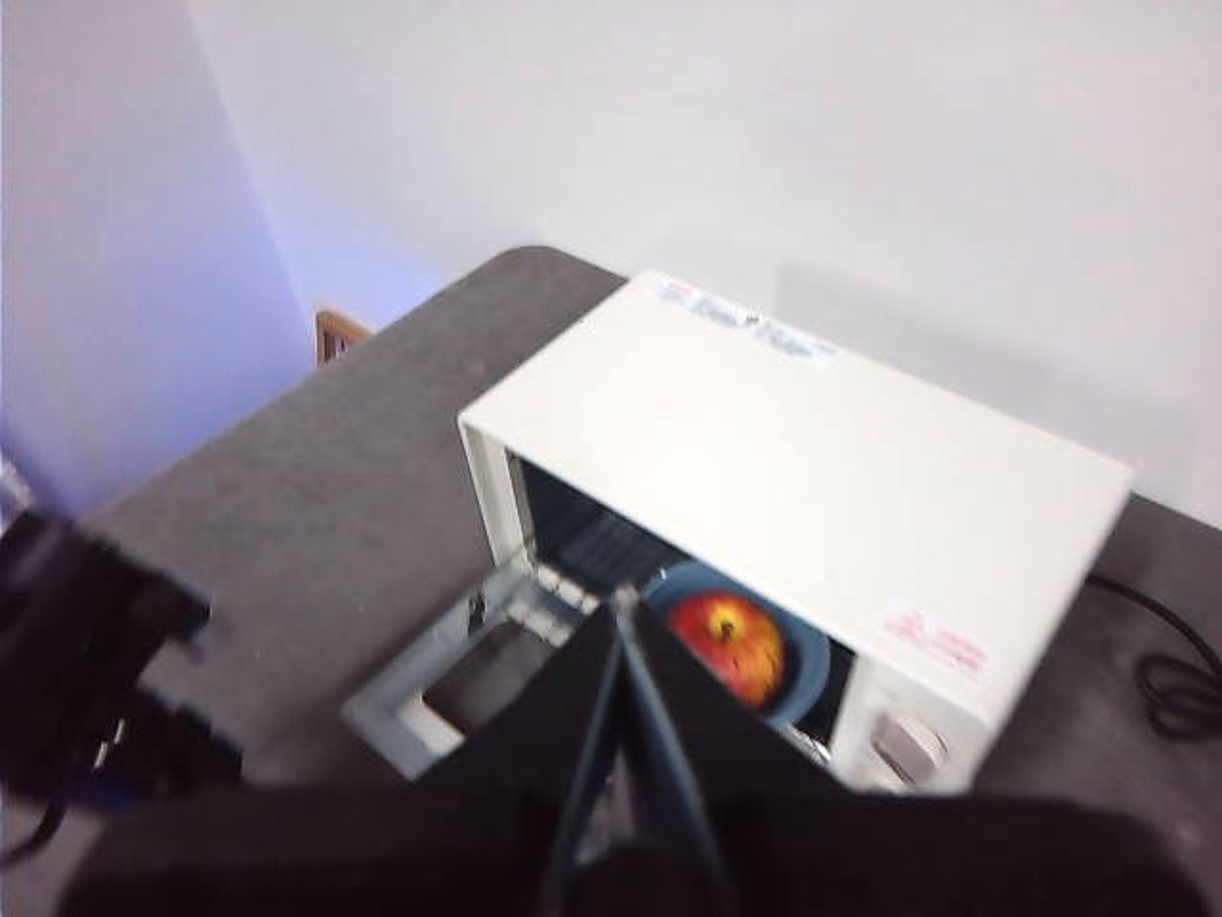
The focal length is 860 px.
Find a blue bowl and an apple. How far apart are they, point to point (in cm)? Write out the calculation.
Blue bowl: pixel (808, 650), depth ≈ 47.1 cm
Apple: pixel (722, 629), depth ≈ 50.0 cm
Gap in the image plane ≈ 4.4 cm
Depth gap = 50.0 - 47.1 = 2.9 cm
Straight-line distance = √(gap in the image plane² + depth gap²) = √(4.4² + 2.9²) = 5.3 cm
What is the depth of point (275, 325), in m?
1.470
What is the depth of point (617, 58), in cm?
79.8
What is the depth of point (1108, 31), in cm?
54.4
